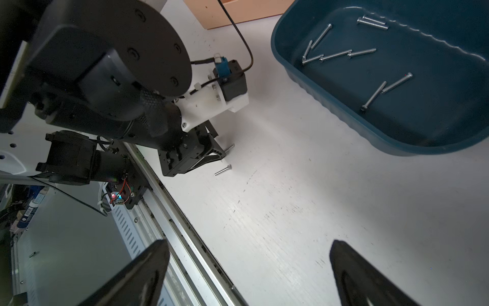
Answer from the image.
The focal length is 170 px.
(1) I need the distance between the fingertips and the screw @ (384, 83). (Unit: centimetres)
Solution: About 26.0 centimeters.
(2) I need the distance between the fingertips and the dark teal storage box @ (430, 117). (Unit: centimetres)
Solution: About 25.5 centimeters.
